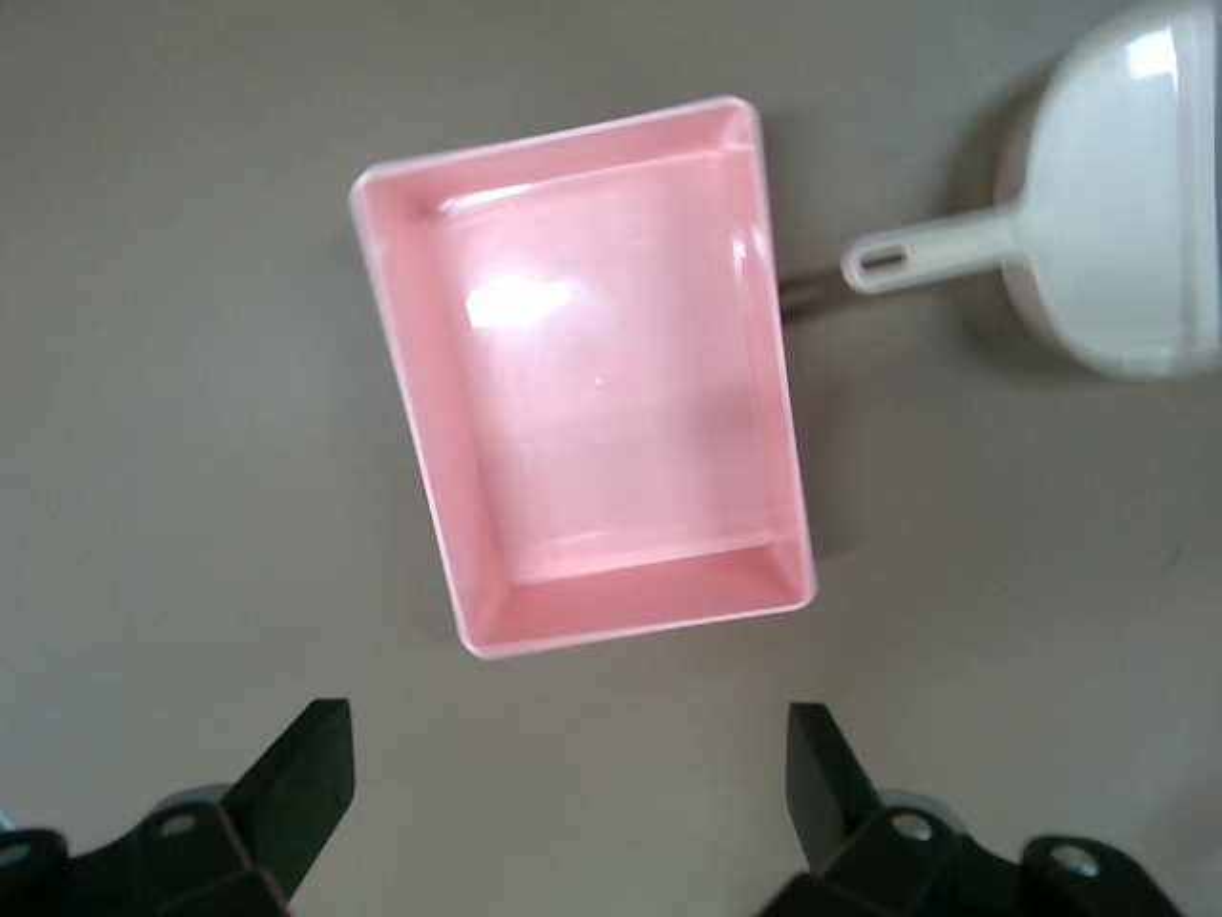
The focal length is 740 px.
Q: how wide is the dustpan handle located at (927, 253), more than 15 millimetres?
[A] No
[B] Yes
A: [B] Yes
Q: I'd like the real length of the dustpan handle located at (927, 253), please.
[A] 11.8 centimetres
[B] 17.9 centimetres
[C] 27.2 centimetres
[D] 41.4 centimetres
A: [A] 11.8 centimetres
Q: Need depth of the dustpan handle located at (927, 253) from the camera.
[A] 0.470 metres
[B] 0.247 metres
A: [A] 0.470 metres
